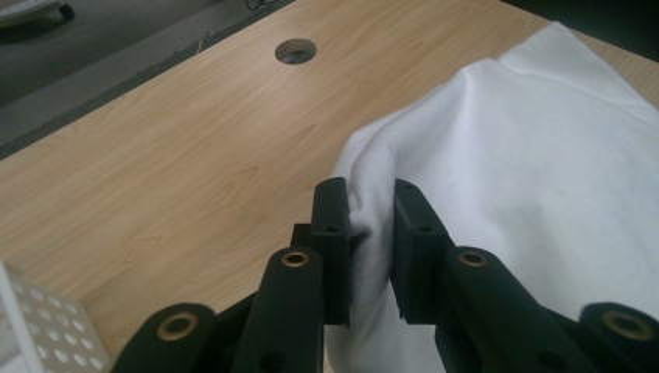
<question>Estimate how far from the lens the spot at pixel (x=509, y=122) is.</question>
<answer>Approximately 13.0 centimeters</answer>
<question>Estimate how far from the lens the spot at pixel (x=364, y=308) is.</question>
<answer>Approximately 8.8 centimeters</answer>
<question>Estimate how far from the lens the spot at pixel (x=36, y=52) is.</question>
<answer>Approximately 142.4 centimeters</answer>
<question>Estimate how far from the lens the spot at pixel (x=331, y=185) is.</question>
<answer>Approximately 9.9 centimeters</answer>
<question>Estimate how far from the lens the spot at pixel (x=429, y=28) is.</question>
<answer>Approximately 40.7 centimeters</answer>
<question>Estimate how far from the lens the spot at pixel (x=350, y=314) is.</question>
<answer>Approximately 8.8 centimeters</answer>
